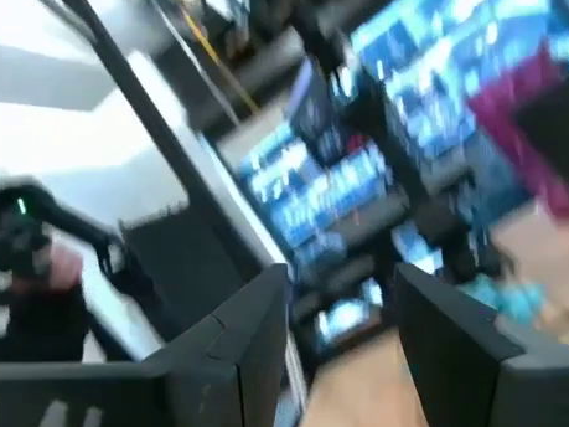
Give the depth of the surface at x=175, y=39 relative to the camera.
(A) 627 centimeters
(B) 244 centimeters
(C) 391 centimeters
(C)

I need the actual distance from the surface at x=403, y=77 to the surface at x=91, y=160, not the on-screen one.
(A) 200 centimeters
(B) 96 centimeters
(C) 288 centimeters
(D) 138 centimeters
(C)

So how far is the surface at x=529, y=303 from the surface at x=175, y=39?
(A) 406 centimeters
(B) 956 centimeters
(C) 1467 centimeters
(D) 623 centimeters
(A)

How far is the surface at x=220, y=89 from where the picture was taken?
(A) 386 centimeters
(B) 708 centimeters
(A)

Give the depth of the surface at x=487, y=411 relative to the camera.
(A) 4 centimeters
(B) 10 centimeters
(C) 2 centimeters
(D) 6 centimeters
(D)

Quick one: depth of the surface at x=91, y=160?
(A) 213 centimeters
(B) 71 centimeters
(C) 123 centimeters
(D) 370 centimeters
(D)

